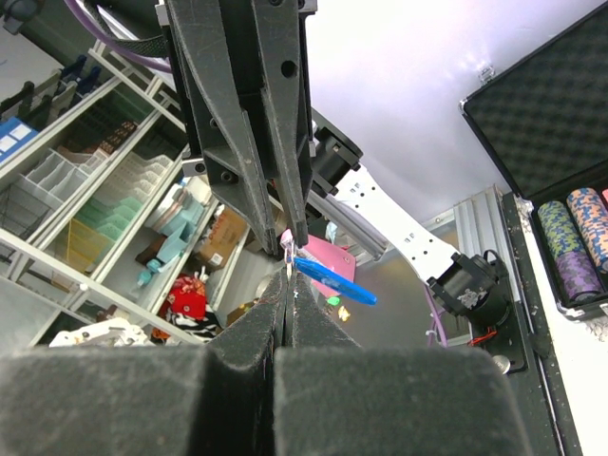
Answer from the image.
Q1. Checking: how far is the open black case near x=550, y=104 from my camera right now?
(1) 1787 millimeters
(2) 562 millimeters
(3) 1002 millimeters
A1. (2) 562 millimeters

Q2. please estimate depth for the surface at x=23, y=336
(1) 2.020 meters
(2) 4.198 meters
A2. (1) 2.020 meters

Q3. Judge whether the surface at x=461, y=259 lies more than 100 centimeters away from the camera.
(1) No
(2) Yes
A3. (1) No

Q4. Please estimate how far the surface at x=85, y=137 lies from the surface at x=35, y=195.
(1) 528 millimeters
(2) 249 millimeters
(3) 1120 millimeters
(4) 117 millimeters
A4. (1) 528 millimeters

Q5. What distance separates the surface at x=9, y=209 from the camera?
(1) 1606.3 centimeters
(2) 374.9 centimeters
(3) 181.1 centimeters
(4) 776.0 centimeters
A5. (3) 181.1 centimeters

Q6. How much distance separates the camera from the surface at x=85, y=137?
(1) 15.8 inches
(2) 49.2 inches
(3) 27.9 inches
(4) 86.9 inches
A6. (4) 86.9 inches

